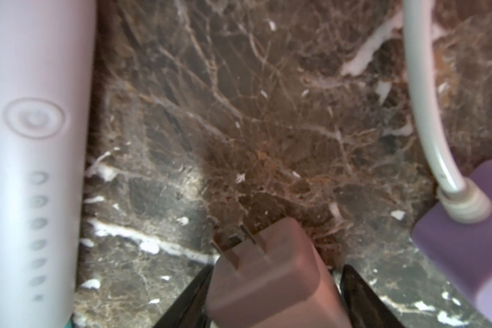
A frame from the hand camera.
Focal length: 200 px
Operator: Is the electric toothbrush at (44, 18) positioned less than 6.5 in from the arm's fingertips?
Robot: Yep.
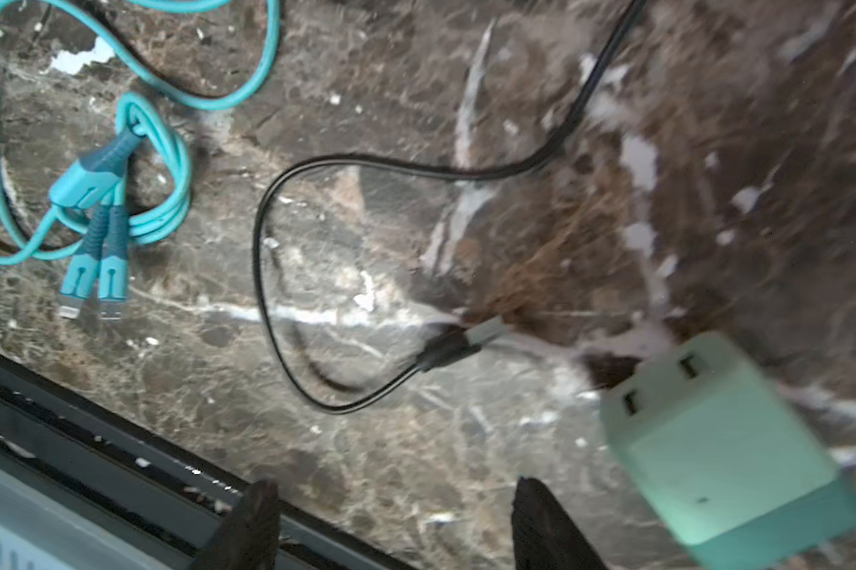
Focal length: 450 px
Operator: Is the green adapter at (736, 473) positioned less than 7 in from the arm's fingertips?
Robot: Yep.
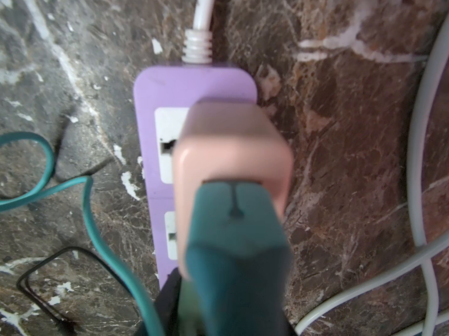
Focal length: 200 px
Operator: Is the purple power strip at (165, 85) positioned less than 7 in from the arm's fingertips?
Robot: Yep.
